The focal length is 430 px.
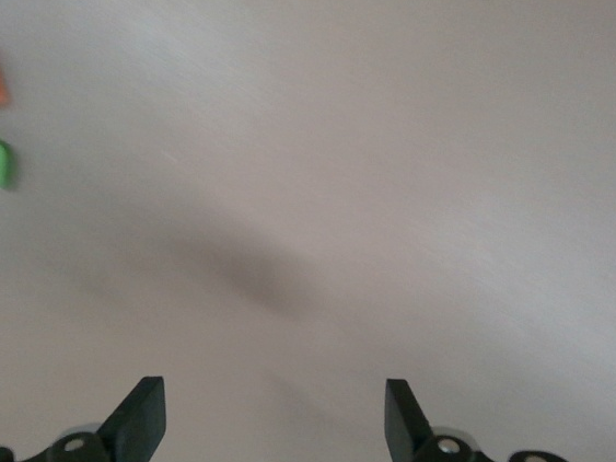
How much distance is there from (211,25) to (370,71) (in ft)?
0.269

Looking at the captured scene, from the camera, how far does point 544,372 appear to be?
23.4 centimetres

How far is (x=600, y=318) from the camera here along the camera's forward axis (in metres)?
0.230

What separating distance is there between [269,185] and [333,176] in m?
0.033

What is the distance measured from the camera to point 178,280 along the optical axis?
0.227 m

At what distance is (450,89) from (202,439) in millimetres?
234

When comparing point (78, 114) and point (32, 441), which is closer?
point (78, 114)

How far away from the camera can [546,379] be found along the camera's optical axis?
0.234 metres

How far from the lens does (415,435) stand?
0.115 metres

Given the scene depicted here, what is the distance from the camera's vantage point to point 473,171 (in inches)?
8.69

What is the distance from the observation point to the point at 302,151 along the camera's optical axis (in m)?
0.219

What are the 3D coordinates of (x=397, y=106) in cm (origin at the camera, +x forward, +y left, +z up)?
(21.7, -4.5, 6.3)

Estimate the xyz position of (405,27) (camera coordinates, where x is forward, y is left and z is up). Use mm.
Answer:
(213, -48, 100)

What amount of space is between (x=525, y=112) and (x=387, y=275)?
10.8 cm

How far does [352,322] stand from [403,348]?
0.032 meters

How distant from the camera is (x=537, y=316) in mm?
230

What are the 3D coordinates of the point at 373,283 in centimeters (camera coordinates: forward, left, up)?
(22.8, -3.5, -2.8)

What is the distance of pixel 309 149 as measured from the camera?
219mm

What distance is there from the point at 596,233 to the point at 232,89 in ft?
0.670

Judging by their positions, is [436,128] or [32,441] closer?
[436,128]
